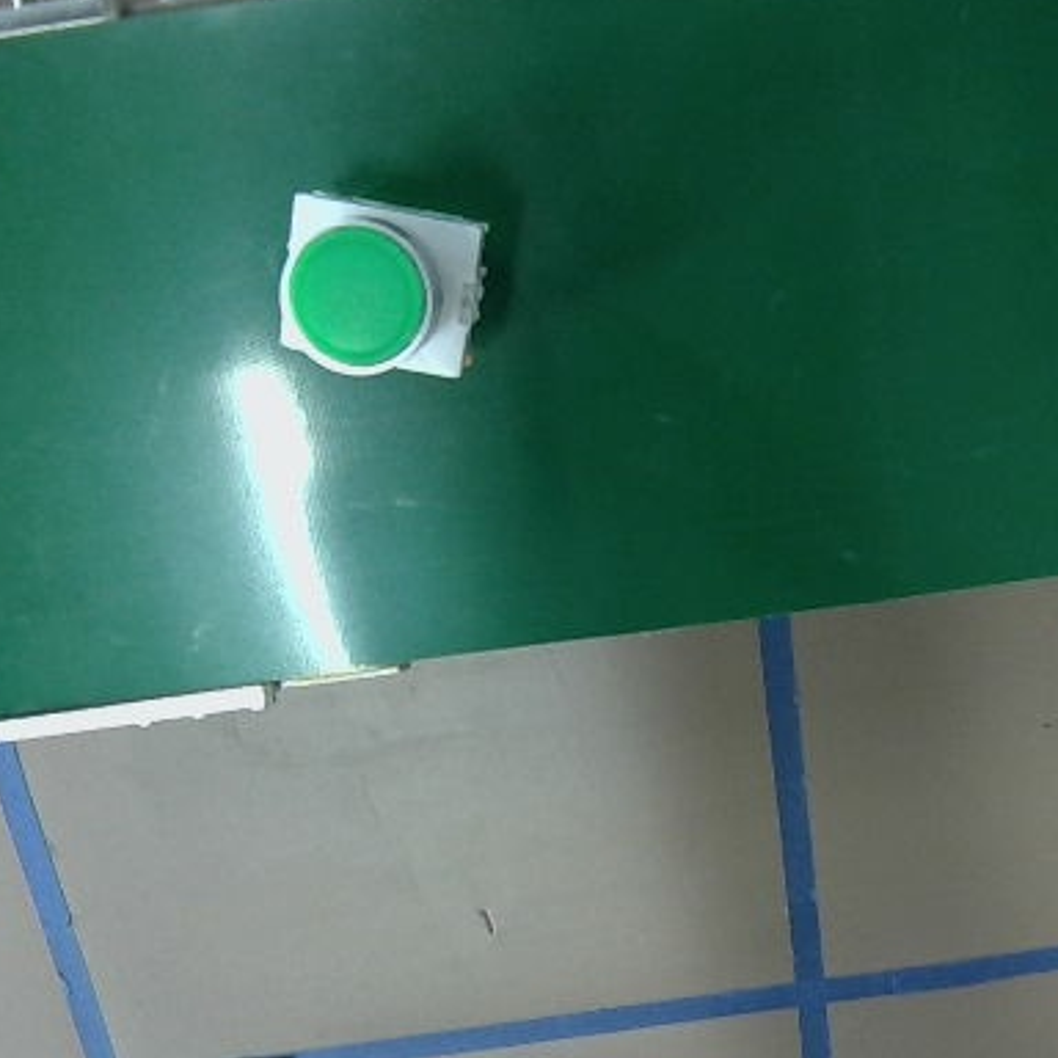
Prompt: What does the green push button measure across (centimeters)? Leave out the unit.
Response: 2.8

